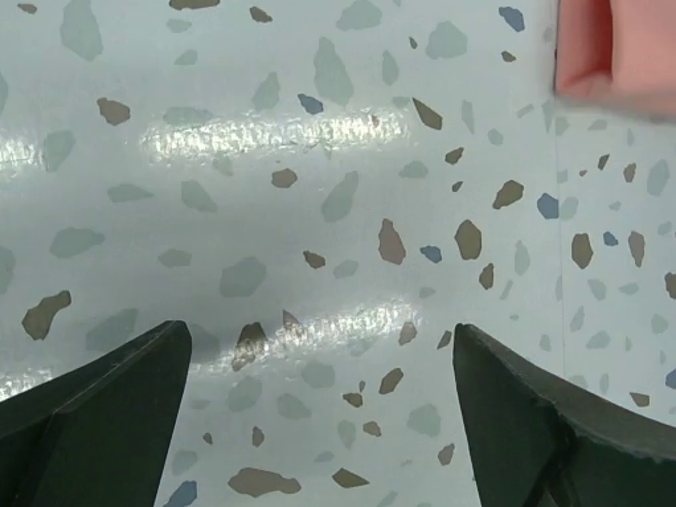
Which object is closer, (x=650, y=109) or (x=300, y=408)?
(x=300, y=408)

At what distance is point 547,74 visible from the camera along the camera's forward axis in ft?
0.810

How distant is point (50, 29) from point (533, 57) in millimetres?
204

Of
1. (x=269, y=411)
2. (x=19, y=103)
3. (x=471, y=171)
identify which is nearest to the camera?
(x=19, y=103)

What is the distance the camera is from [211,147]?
195 millimetres

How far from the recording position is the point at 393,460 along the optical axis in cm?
23.9

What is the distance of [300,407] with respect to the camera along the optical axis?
220mm

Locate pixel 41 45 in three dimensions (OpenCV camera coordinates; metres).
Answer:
(-0.099, -0.070, 0.172)

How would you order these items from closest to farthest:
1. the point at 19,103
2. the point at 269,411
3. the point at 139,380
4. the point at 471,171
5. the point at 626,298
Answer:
the point at 139,380 < the point at 19,103 < the point at 269,411 < the point at 471,171 < the point at 626,298

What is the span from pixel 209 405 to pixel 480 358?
0.410 ft

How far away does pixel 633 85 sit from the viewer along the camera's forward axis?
226 millimetres

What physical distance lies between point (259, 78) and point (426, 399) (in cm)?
15.9

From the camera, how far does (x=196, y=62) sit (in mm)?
190

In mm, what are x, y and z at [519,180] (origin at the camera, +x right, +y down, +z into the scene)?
(88, -35, 247)

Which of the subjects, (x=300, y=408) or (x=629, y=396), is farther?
(x=629, y=396)

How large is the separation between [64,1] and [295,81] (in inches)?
3.28

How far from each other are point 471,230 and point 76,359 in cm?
17.3

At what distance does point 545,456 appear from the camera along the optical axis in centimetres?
8.3

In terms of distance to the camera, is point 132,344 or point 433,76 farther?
point 433,76

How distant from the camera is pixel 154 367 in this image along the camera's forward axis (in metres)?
0.121

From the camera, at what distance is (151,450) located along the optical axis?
0.394 feet

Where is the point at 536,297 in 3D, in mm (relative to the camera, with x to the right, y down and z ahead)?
(100, 22, 259)

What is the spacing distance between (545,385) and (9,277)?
17.2 cm
